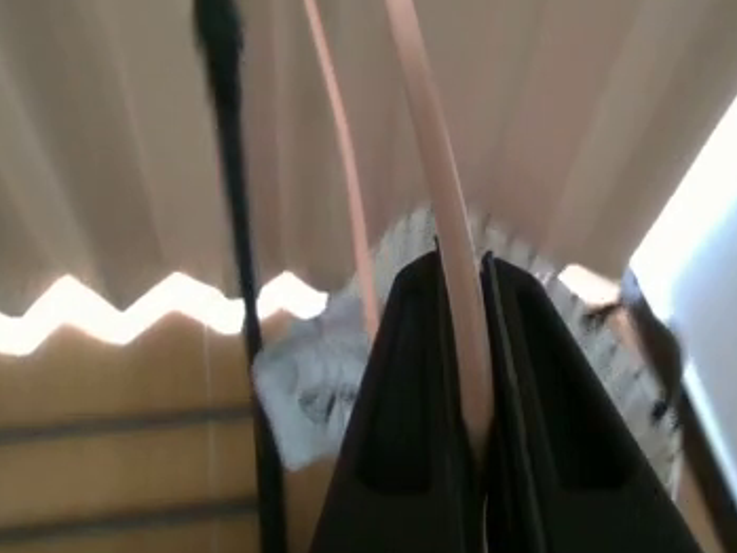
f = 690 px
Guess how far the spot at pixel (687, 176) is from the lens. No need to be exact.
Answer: 1059 mm
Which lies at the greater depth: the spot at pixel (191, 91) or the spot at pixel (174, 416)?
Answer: The spot at pixel (174, 416)
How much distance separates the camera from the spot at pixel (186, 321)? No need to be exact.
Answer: 1156 mm
